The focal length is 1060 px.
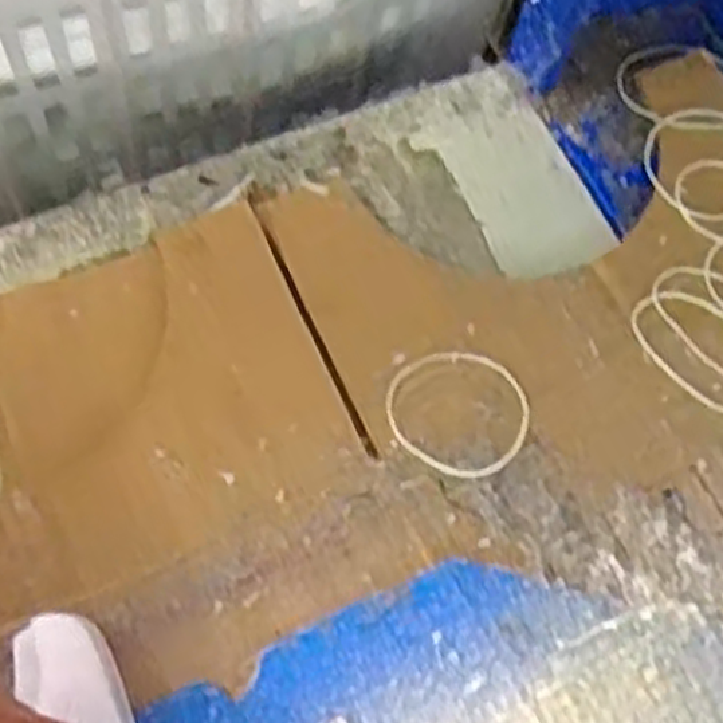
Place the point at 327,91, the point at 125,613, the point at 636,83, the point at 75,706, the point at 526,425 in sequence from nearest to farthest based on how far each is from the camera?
1. the point at 75,706
2. the point at 125,613
3. the point at 526,425
4. the point at 636,83
5. the point at 327,91

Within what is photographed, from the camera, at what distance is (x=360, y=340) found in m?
0.437

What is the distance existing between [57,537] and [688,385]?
0.854 ft

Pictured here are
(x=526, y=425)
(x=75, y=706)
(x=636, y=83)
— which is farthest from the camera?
(x=636, y=83)

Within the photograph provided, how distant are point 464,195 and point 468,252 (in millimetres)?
32

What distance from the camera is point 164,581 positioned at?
0.394 m

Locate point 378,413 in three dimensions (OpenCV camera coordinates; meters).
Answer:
(0.007, 0.021, 0.426)

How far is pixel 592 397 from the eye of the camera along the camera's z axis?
17.26 inches

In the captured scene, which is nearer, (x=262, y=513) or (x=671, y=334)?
(x=262, y=513)

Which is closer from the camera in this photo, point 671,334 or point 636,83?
point 671,334

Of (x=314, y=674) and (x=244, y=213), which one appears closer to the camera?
(x=314, y=674)

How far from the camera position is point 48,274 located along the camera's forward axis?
17.79 inches

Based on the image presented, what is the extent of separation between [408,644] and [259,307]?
14.6cm

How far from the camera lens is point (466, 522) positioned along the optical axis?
411 mm

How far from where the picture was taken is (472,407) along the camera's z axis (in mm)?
431

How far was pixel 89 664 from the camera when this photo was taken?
356 millimetres

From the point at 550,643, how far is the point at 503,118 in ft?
0.816

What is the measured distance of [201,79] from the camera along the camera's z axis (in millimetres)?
536

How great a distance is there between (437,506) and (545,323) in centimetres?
9.4

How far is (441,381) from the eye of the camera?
434 millimetres

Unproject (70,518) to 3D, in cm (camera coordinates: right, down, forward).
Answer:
(-10.9, 5.8, 39.7)

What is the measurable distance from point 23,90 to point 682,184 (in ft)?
1.000

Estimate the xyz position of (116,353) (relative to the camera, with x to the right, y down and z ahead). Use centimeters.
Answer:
(-9.8, -0.3, 42.5)
